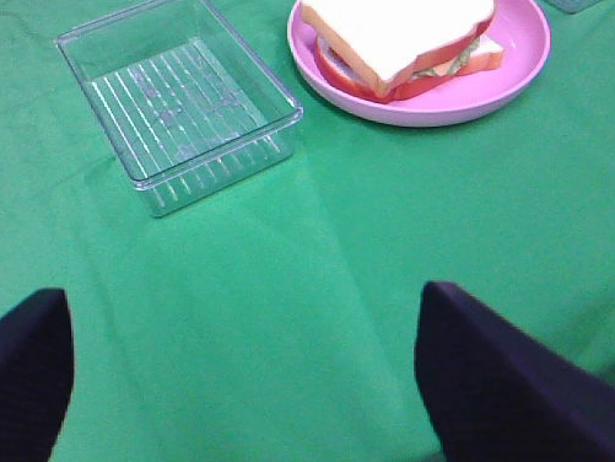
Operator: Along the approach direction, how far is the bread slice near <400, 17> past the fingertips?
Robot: About 0.395 metres.
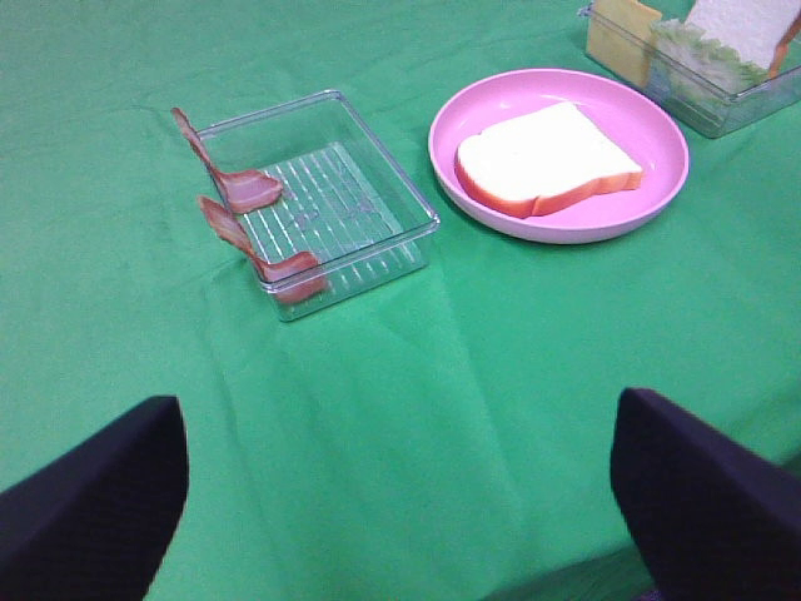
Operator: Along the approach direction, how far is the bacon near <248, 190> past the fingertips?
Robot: About 0.418 metres.
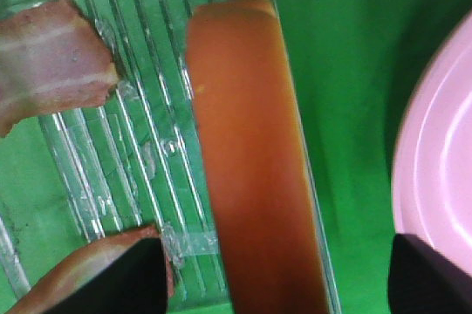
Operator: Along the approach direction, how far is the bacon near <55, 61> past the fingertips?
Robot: About 0.103 metres.
